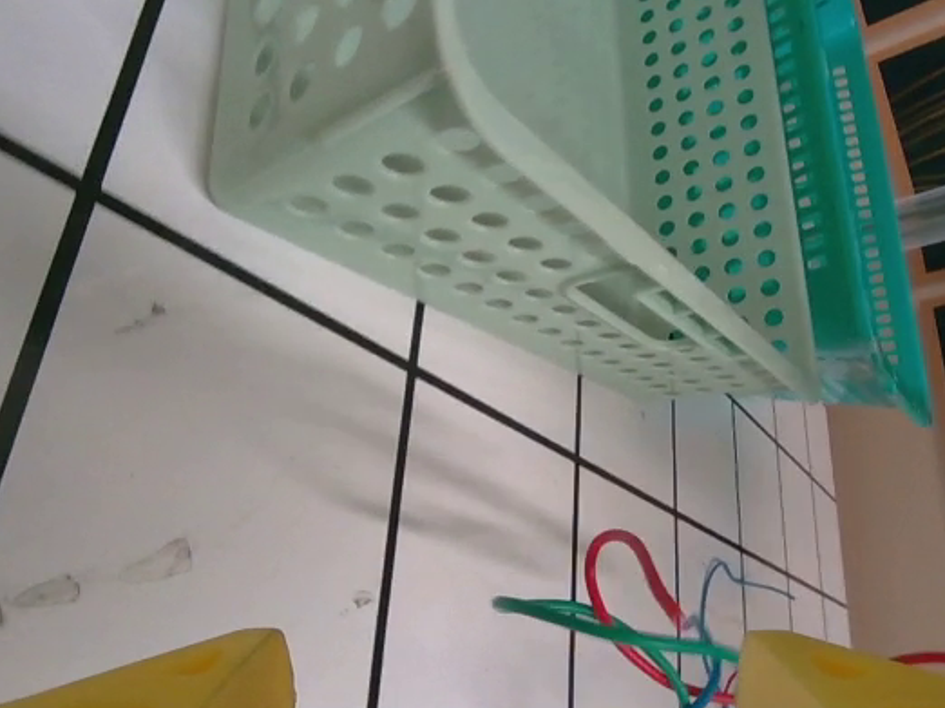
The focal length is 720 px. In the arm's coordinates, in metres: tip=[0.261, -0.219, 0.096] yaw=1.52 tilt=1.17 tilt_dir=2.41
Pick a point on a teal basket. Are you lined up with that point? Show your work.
Teal basket: at (871, 357)
Spot straight below the gripper: (143, 656)
Error right in the image ≈ 0.248 m
Error up in the image ≈ 0.124 m
Image right, in the arm's axes = (cos(yaw), sin(yaw)) = (cos(1.52), sin(1.52)) = (0.051, 0.999)
Image up, in the arm's axes = (-sin(yaw), cos(yaw)) = (-0.999, 0.051)
Move = error right × image right + error up × image up = 0.248 × (0.051, 0.999) + 0.124 × (-0.999, 0.051) = (-0.111, 0.254) m
New position = tip + move = (0.261, -0.219) + (-0.111, 0.254) = (0.150, 0.035) m
Distance to move = √((-0.111)² + 0.254²) = 0.277 m
Lined up (within 0.02 m)? 0.277 ≥ 0.02, so no
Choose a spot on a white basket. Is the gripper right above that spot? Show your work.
White basket: at (467, 131)
Spot straight below the gripper: (143, 656)
Error right in the image ≈ 0.001 m
Error up in the image ≈ 0.091 m
Image right, in the arm's axes = (cos(yaw), sin(yaw)) = (cos(1.52), sin(1.52)) = (0.051, 0.999)
Image up, in the arm's axes = (-sin(yaw), cos(yaw)) = (-0.999, 0.051)
Move = error right × image right + error up × image up = 0.001 × (0.051, 0.999) + 0.091 × (-0.999, 0.051) = (-0.091, 0.006) m
New position = tip + move = (0.261, -0.219) + (-0.091, 0.006) = (0.170, -0.213) m
Distance to move = √((-0.091)² + 0.006²) = 0.091 m
Lined up (within 0.02 m)? 0.091 ≥ 0.02, so no
